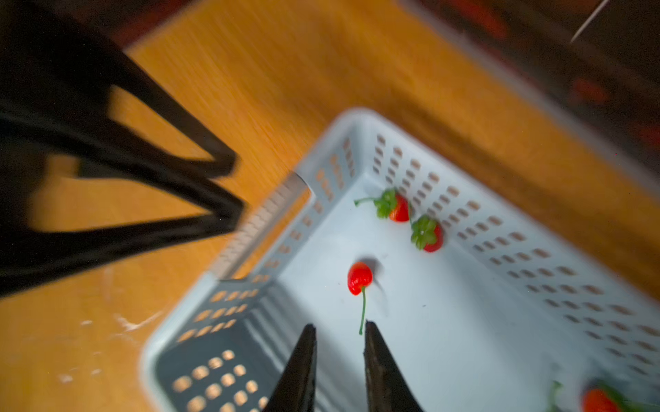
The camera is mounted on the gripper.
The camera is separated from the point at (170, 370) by 144mm.
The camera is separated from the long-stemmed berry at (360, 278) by 203mm.
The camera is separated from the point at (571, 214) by 214mm.
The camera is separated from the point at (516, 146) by 240mm.
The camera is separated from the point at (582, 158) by 229mm.
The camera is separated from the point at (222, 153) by 134mm.
